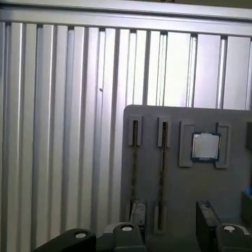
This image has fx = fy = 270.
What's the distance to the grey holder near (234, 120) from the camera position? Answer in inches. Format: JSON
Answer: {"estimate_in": 13.9}
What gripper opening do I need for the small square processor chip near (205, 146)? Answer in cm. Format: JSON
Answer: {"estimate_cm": 3.2}
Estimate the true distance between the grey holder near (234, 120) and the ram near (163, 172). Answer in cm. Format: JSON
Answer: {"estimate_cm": 11.3}
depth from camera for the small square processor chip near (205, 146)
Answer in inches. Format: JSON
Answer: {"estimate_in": 13.5}
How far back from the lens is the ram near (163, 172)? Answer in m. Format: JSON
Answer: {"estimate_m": 0.353}
